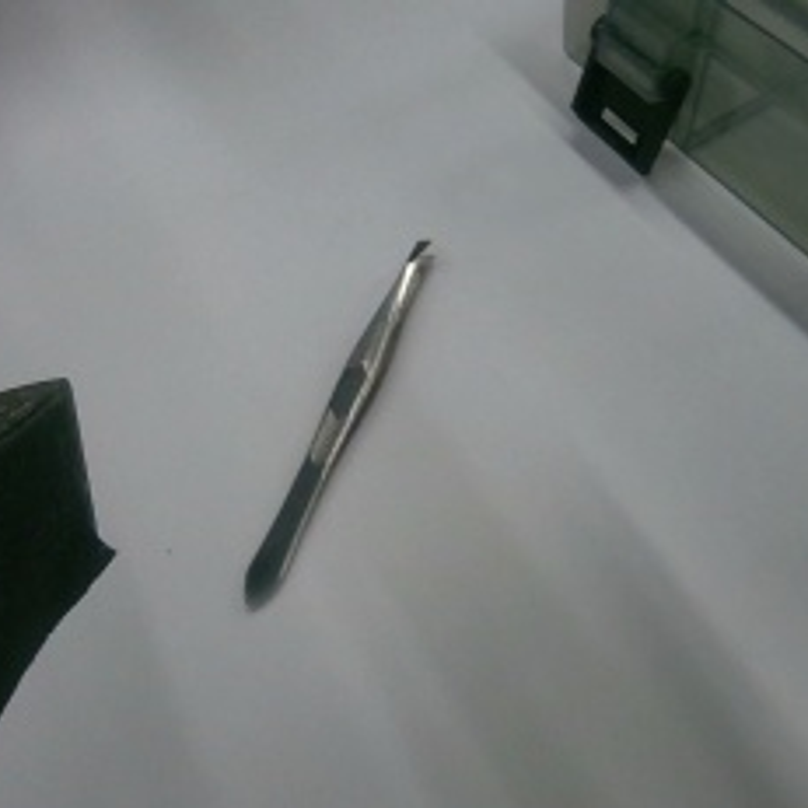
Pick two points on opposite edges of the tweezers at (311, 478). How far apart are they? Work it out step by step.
Physical span ≈ 9.1 cm
Edge pixels: (249, 606), (426, 241)
Span in the image = √((426 - 249)² + (606 - 241)²) = 406 px
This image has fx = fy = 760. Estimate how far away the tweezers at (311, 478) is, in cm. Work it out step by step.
Depth = focal length × physical span / span in the image = 760 × 9.1 / 406 = 17.0 cm
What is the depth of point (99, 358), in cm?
17.9
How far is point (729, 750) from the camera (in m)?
0.12
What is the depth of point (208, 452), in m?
0.16
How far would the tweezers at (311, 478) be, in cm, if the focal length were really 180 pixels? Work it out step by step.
Depth = focal length × physical span / span in the image = 180 × 9.1 / 406 = 4.0 cm
